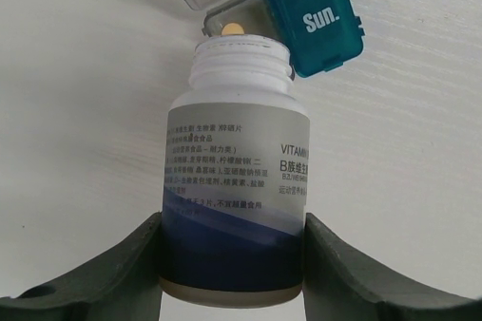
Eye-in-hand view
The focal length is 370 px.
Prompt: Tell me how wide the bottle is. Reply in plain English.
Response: Close to 4.6 centimetres.

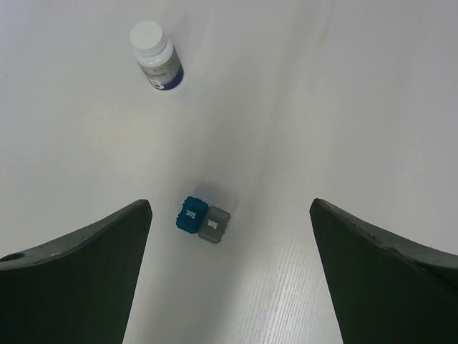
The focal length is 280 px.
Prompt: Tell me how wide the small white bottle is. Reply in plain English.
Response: Close to 4.6 centimetres.

